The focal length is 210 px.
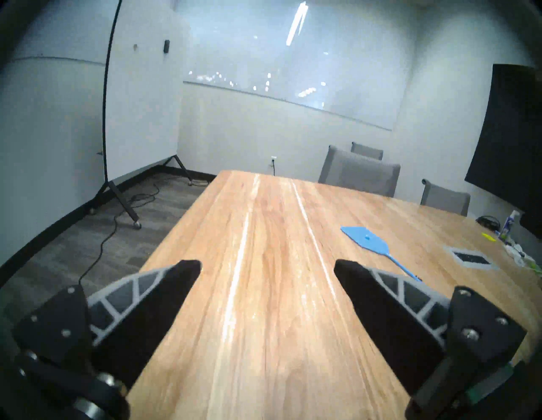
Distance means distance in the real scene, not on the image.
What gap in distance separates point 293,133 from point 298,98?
1.407ft

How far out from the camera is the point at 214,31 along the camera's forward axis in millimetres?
2172

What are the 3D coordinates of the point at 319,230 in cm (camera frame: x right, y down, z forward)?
(12.9, 5.5, 53.7)

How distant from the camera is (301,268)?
0.379 metres

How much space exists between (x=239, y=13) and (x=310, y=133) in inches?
67.10

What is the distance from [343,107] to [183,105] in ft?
6.793

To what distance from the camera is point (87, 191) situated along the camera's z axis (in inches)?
61.91

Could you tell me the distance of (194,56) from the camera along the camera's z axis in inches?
90.14

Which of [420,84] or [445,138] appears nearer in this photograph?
[445,138]

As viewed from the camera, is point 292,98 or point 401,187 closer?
point 401,187

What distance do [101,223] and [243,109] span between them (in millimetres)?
2018

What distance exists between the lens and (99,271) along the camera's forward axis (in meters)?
1.139

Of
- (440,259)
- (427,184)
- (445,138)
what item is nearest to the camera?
(440,259)

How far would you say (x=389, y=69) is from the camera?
7.577 feet

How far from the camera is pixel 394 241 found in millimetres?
571

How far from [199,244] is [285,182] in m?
0.581

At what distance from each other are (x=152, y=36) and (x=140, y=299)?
7.298 feet

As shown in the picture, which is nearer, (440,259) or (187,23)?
(440,259)

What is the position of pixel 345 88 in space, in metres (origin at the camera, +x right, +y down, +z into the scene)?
(0.941, -1.509, 2.426)

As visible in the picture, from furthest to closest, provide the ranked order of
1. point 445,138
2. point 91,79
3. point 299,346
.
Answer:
point 445,138 → point 91,79 → point 299,346

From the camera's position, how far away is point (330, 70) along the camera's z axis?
234.6cm

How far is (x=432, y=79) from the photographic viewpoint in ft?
6.239

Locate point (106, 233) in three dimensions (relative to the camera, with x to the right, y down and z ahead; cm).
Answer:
(-129.3, 19.7, 147.2)
